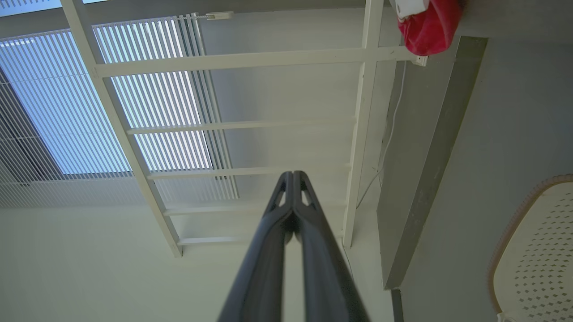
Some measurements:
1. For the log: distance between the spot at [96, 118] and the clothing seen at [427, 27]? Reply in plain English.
Between the spot at [96, 118] and the clothing seen at [427, 27], the distance is 1.318 meters.
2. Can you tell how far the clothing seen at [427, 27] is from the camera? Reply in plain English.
The distance between the lens and the clothing seen at [427, 27] is 0.232 meters.
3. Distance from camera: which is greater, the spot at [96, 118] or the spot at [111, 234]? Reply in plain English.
Comparing the spot at [96, 118] with the spot at [111, 234], the object at greater depth is the spot at [111, 234].
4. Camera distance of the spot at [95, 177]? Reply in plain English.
The depth of the spot at [95, 177] is 1.178 meters.
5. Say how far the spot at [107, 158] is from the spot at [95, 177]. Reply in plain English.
In the real scene, the spot at [107, 158] and the spot at [95, 177] are separated by 0.160 meters, point to point.
